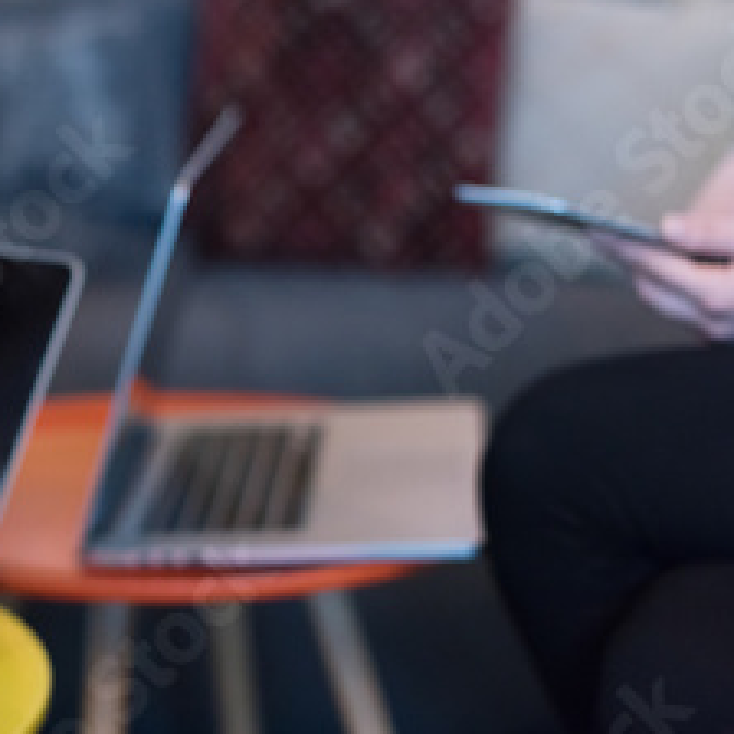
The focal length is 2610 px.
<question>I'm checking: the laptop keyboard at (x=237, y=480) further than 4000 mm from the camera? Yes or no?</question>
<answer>No</answer>
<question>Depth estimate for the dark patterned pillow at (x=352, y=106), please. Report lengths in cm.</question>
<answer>278</answer>
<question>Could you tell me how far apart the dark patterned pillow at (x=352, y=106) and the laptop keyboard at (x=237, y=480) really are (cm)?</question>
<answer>87</answer>
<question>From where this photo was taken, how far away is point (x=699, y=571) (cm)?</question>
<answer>164</answer>
